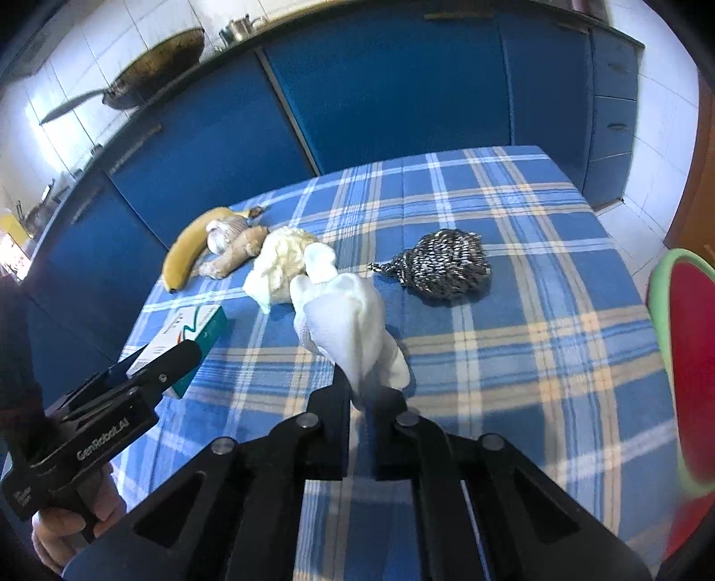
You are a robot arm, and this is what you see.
Is the separation between point <356, 458> and the camera under 20 cm?

yes

Can you tell if point <143, 245> is closer to the camera than point <451, 336>?

no

Distance of point <500, 377> from the lens?

13.3 cm

Distance of point <500, 377> relative to point <143, 245>?

68.1 cm

Looking at this photo, what's the depth of point <339, 287>?

12.3 cm

Between point <181, 272> and point <299, 446>, what's closest to the camera?

point <299, 446>

How far does point <451, 336> sit from point <356, 458>?

9.0 cm

Give an estimate of the distance between point <299, 446> and point <181, 272>.

31.5 cm

